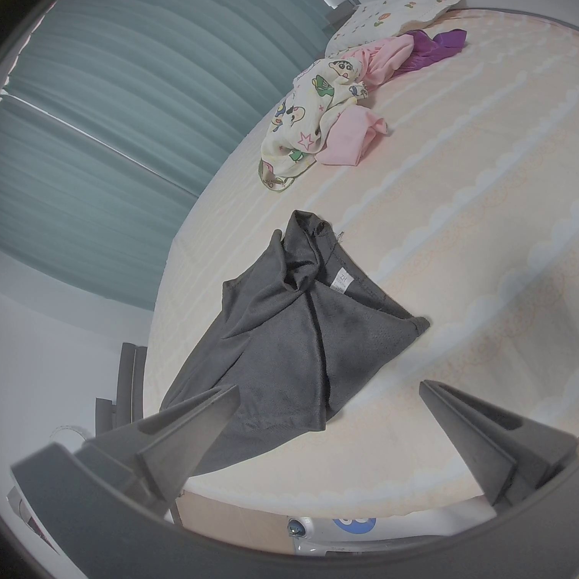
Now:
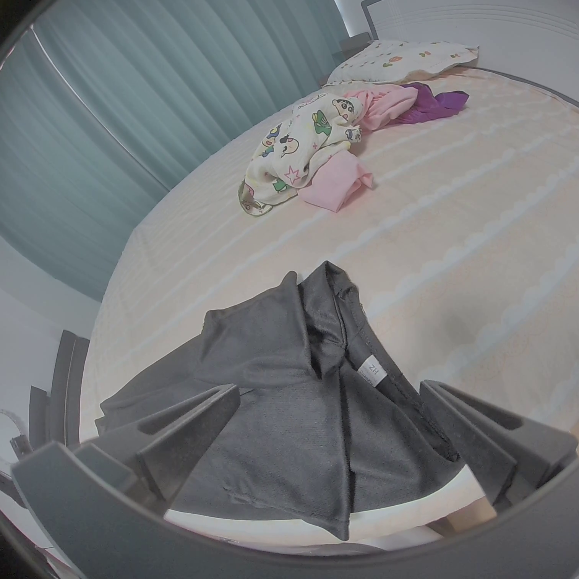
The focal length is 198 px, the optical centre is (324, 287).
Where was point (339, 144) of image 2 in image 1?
[346, 101]
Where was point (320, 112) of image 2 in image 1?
[319, 77]
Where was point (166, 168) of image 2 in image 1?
[189, 176]
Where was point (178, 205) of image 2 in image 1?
[208, 205]
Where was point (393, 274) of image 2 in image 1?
[423, 209]
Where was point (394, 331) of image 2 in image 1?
[433, 266]
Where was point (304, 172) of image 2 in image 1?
[316, 135]
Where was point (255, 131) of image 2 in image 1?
[266, 118]
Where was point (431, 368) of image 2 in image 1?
[481, 300]
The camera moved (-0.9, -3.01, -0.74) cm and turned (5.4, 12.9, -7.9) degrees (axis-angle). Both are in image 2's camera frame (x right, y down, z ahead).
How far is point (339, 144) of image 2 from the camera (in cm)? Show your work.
In image 1: (346, 101)
Lens distortion: too large to triangulate
Depth ≈ 25.8 cm
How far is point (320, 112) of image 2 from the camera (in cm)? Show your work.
In image 1: (319, 77)
Lens distortion: too large to triangulate
Depth ≈ 24.2 cm
